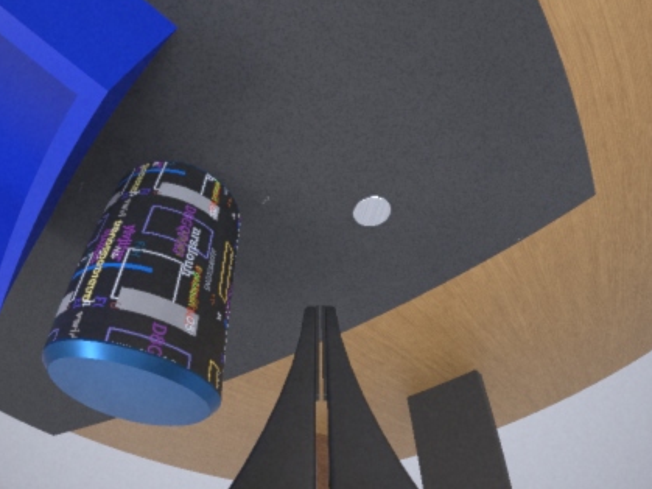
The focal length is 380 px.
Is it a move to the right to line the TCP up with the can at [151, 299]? No.
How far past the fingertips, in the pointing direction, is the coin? About 3.4 inches.
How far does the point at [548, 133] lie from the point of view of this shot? About 7.1 inches.
